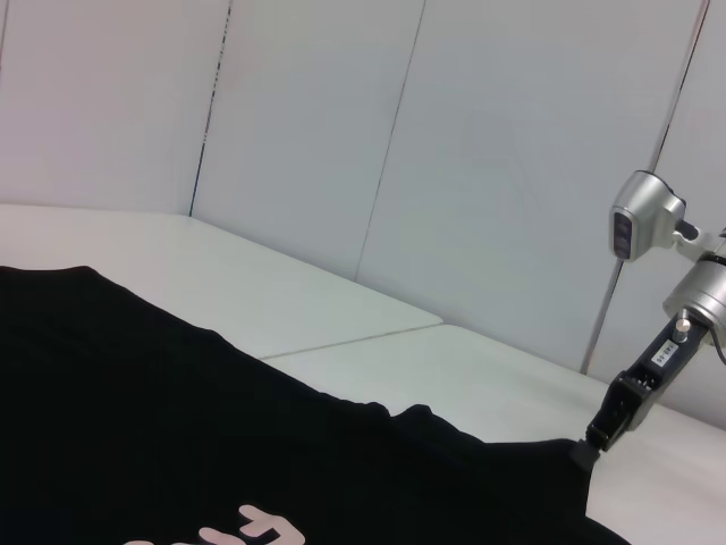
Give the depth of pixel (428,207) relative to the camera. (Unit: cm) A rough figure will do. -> 104 cm
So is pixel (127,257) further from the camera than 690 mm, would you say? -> yes
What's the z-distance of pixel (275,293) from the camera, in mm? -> 918 mm
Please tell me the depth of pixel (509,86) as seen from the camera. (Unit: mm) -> 965 mm
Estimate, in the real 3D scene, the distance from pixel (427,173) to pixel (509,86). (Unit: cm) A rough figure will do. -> 17 cm
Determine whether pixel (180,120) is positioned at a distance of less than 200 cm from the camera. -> yes
